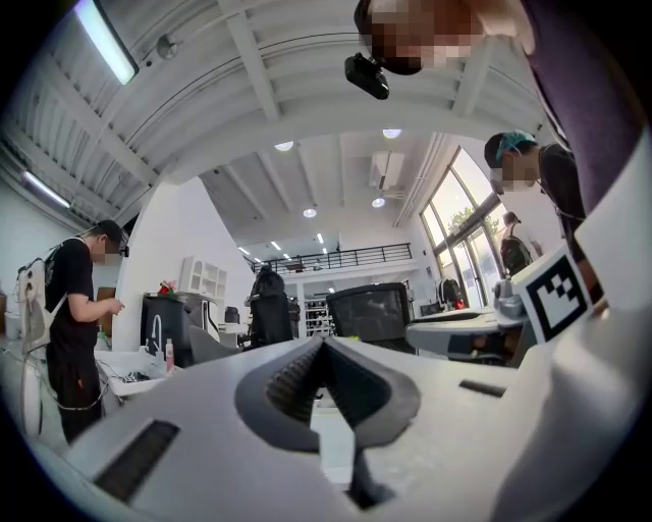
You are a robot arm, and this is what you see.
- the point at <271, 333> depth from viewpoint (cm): 96
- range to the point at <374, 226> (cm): 641
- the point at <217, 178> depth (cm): 444
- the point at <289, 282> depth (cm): 586
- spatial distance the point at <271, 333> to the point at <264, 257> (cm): 630
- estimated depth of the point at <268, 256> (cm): 673
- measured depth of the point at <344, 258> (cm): 619
